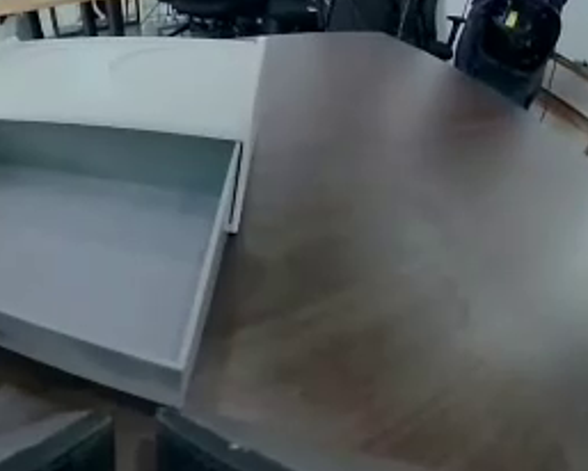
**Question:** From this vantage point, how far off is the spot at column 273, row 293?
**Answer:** I'd say 20.4 centimeters.

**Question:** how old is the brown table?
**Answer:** can't tell from the photo

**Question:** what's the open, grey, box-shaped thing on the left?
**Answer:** an open drawer

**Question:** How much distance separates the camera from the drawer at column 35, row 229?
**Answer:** The camera is 17.8 centimeters from the drawer at column 35, row 229.

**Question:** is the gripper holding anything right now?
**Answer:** no, nothing visible in it

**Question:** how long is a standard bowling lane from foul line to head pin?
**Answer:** It's 60 feet, about 18.3 m.

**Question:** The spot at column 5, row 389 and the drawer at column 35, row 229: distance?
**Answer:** roughly 10.7 centimeters

